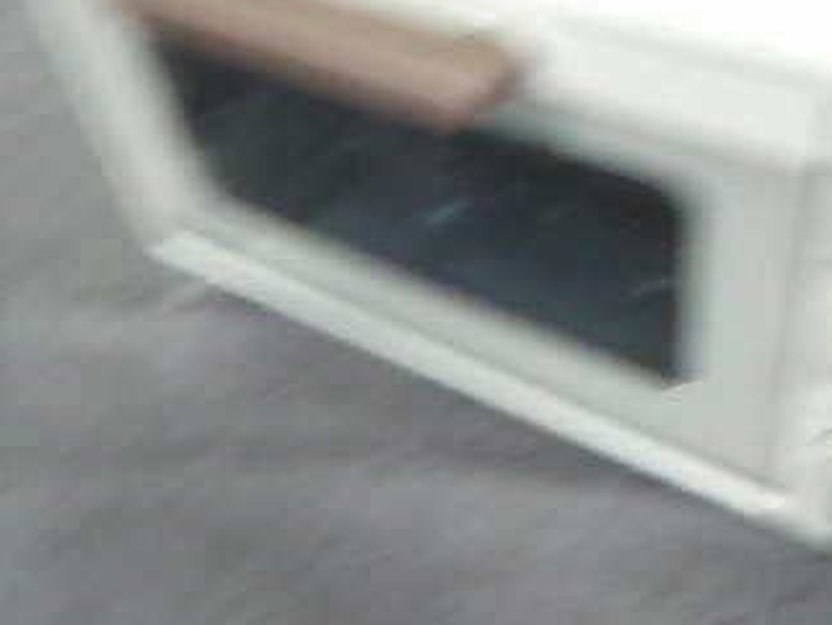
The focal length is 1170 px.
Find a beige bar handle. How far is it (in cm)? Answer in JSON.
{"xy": [418, 73], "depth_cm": 30.1}
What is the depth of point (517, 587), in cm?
42.5
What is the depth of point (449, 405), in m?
0.477
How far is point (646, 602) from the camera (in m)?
0.412
